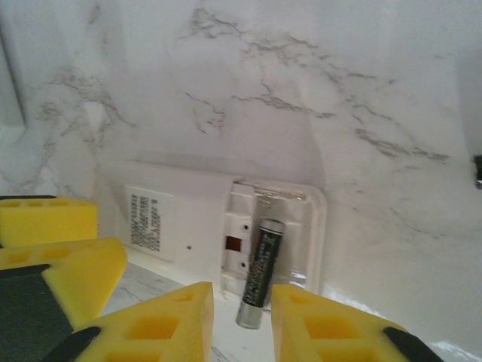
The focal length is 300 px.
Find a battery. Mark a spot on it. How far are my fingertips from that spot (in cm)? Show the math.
Where the fingertips would meet: pixel (242, 298), depth ≈ 9.3 cm
Battery: pixel (272, 229), depth ≈ 11.4 cm
Forward = object depth - fingertip depth = 11.4 - 9.3 = 2.1 cm
Right of the fingertips ≈ 1.1 cm
Down from the fingertips ≈ -1.8 cm
Straight-line distance = sqrt(forward^2 + right^2 + down^2) = sqrt(2.1^2 + 1.1^2 + (-1.8)^2) = 3.0 cm
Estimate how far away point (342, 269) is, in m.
0.114
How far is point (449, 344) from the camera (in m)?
0.097
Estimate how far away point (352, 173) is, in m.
0.109
